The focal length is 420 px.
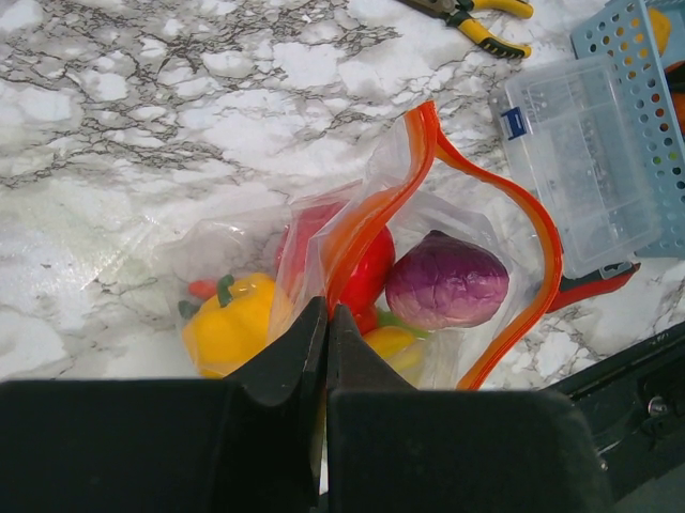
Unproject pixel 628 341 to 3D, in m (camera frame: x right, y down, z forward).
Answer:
(0.324, 0.091, 0.473)

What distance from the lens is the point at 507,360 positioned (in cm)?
41.8

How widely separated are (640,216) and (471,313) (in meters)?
0.31

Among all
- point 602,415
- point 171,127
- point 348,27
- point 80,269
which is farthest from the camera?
point 602,415

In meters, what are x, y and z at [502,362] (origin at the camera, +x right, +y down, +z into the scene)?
(0.157, 0.101, 0.416)

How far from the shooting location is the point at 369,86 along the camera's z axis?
38.1 cm

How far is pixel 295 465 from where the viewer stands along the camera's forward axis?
6.6 centimetres

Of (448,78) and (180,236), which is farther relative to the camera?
(448,78)

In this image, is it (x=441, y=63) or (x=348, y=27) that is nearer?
(x=348, y=27)

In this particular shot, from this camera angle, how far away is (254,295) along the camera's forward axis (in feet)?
0.94

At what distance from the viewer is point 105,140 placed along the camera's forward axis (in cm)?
30.9

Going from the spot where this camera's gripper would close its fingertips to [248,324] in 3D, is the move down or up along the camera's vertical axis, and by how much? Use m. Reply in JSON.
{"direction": "down", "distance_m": 0.022}

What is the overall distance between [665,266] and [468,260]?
40.7 centimetres

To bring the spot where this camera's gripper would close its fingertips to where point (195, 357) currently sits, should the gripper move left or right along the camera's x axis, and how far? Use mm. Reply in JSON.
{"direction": "left", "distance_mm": 90}

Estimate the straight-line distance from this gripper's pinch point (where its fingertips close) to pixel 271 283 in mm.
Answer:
159

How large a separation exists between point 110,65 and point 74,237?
13.2 centimetres

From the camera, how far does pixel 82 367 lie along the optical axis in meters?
0.30

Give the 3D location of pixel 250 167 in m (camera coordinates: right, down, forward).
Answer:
(-0.077, -0.077, 0.343)

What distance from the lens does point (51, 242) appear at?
29.5 centimetres

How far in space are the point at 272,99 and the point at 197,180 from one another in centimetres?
9.3

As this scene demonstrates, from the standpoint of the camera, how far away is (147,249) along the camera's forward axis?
0.32 metres

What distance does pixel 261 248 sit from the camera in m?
0.34

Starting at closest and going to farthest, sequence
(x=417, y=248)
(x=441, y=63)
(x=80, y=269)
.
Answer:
1. (x=417, y=248)
2. (x=80, y=269)
3. (x=441, y=63)

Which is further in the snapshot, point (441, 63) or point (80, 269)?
point (441, 63)

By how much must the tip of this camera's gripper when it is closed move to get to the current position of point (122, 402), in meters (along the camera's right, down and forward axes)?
(-0.011, -0.008, -0.117)

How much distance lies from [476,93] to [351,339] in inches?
15.33

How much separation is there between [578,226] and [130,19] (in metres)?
0.43
